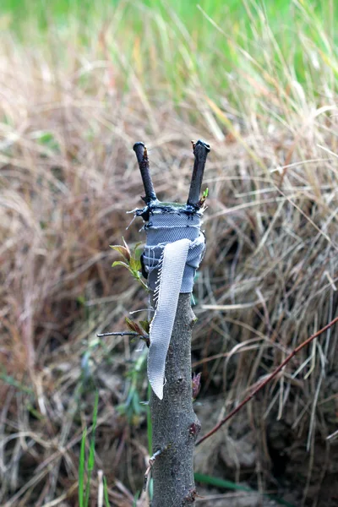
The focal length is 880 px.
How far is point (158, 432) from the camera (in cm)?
55.3
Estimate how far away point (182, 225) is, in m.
0.538
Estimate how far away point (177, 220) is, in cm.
53.7
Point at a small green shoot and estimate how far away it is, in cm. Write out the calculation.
Location: (130, 261)
Edges: (122, 237), (147, 291)
Span in pixels = sqrt((147 - 122)^2 + (291 - 237)^2) = 60 px
True span ≈ 3.6 cm
Distance from the camera = focal length * true span / span in pixels = 880 * 3.6 / 60 = 52.8 cm
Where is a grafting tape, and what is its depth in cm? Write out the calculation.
Location: (168, 275)
Edges: (155, 392), (178, 208)
Span in pixels = sqrt((178 - 155)^2 + (392 - 208)^2) = 185 px
True span ≈ 11.3 cm
Distance from the camera = focal length * true span / span in pixels = 880 * 11.3 / 185 = 53.8 cm
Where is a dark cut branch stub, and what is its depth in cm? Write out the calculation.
Location: (198, 172)
Edges: (193, 206), (202, 141)
Span in pixels = sqrt((202 - 193)^2 + (206 - 141)^2) = 66 px
True span ≈ 3.9 cm
Distance from the camera = focal length * true span / span in pixels = 880 * 3.9 / 66 = 52.0 cm
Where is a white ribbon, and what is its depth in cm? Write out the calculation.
Location: (165, 310)
Edges: (155, 393), (180, 239)
Span in pixels = sqrt((180 - 155)^2 + (393 - 239)^2) = 156 px
True span ≈ 9.1 cm
Distance from the camera = focal length * true span / span in pixels = 880 * 9.1 / 156 = 51.3 cm
